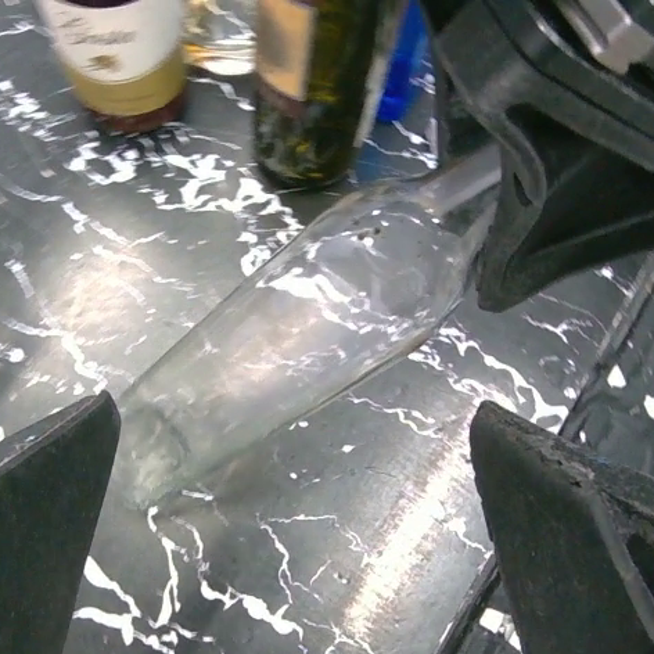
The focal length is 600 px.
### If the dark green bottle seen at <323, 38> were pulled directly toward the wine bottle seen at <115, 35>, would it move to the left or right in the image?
Left

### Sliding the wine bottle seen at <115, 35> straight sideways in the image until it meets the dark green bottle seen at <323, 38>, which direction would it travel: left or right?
Right

